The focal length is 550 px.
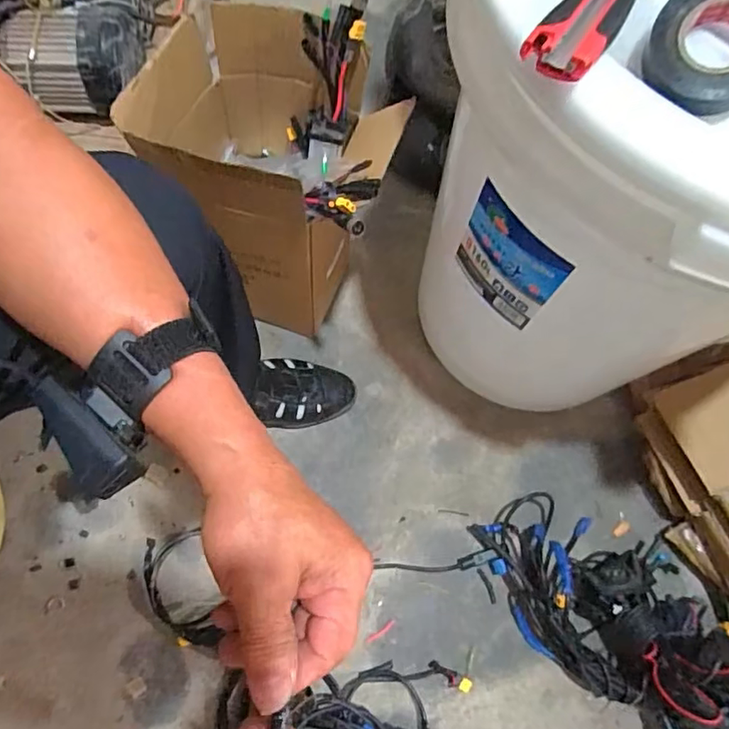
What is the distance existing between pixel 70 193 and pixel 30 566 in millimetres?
626

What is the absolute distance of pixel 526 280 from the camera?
543 mm

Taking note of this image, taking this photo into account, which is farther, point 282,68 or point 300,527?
point 282,68

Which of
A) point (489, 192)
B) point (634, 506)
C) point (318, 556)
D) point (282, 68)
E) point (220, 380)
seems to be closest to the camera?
point (318, 556)

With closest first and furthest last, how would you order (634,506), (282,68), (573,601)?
(282,68) → (573,601) → (634,506)

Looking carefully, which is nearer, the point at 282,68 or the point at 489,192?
the point at 489,192

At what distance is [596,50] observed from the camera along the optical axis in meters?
0.334

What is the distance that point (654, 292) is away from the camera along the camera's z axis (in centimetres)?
58.3

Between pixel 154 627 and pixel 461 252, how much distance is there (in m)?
0.597

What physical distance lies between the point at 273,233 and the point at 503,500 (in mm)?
475

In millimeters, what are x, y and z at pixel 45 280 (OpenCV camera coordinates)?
(-161, -42, 273)

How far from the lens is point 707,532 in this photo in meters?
0.728

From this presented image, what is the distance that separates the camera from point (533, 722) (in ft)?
2.232

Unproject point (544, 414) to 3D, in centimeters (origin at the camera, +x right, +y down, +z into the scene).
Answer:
(26.8, 7.9, 84.5)

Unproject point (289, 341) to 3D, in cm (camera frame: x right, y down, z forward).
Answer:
(-11.6, -3.1, 85.0)

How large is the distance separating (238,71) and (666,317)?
552 millimetres

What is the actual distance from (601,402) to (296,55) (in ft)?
2.066

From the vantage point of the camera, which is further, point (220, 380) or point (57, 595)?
point (57, 595)

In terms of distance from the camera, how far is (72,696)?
0.643m

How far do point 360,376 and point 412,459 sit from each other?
0.144 meters

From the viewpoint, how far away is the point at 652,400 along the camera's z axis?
0.782 metres

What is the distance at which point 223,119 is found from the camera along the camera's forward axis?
0.729 meters

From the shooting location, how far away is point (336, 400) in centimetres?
79.2
